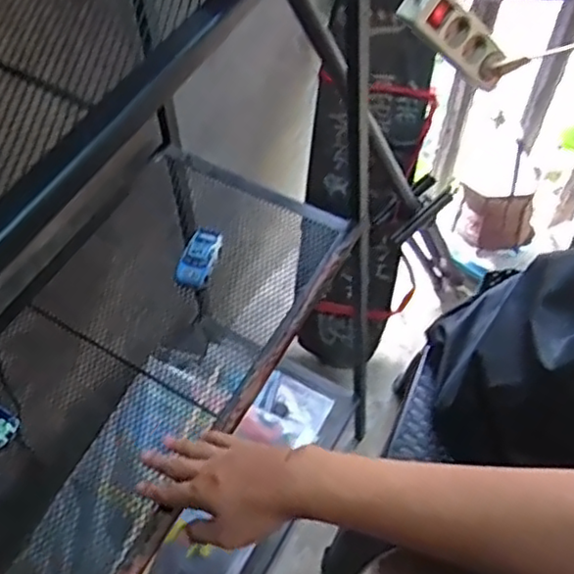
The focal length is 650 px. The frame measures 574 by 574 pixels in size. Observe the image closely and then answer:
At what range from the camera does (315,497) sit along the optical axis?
0.478m

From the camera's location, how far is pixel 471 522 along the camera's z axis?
0.417 m

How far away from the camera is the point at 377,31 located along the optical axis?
107.9 cm

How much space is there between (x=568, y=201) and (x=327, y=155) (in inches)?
23.41

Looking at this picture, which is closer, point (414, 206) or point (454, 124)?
point (414, 206)

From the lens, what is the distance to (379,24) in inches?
42.06

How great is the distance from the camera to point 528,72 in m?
1.174

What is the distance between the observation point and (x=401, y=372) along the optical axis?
1296 millimetres

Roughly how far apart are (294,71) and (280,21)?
0.307 ft

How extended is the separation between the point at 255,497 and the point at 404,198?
2.306 ft

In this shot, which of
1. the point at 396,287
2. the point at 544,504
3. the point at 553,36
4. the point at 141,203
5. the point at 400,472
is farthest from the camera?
the point at 396,287

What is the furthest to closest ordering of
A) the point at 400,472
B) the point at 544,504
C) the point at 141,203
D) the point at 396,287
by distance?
the point at 396,287, the point at 141,203, the point at 400,472, the point at 544,504

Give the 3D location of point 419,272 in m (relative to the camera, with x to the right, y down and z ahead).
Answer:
(0.282, -0.031, 1.405)

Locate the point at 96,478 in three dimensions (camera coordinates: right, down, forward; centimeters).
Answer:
(-27.0, 27.0, 92.6)

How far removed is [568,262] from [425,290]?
79.5 centimetres

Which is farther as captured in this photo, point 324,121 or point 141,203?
point 324,121

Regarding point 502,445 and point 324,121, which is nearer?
point 502,445

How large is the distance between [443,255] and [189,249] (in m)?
0.704

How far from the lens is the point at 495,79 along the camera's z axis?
31.59 inches

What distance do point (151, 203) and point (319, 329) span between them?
1.745ft

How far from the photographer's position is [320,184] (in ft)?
3.840

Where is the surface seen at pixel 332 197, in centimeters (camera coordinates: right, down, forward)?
(8.2, -16.3, 118.9)

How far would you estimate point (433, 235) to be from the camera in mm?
1179
